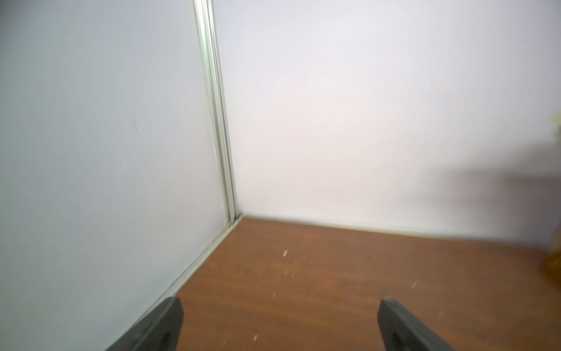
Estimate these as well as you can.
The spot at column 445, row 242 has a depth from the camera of 16 inches.
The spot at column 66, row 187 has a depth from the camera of 9 inches.
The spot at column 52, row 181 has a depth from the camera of 9 inches.
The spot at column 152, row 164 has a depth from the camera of 14 inches.
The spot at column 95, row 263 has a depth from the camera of 10 inches.
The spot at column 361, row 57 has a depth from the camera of 16 inches.
